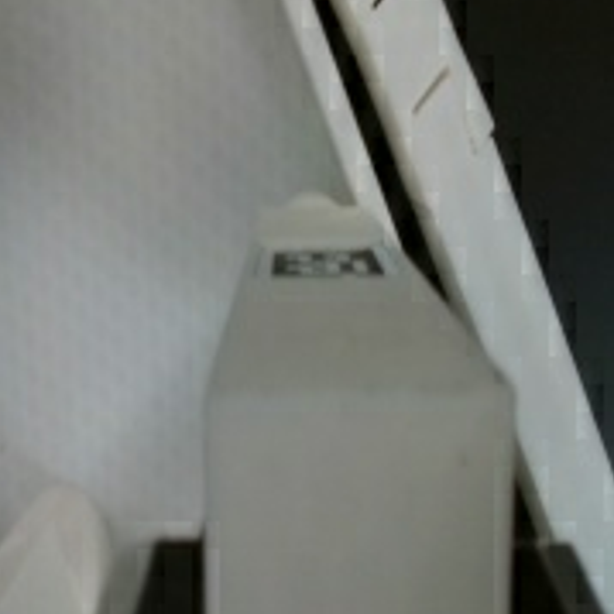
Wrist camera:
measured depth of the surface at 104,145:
0.18m
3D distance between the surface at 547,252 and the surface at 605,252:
0.02m
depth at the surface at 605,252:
0.19m
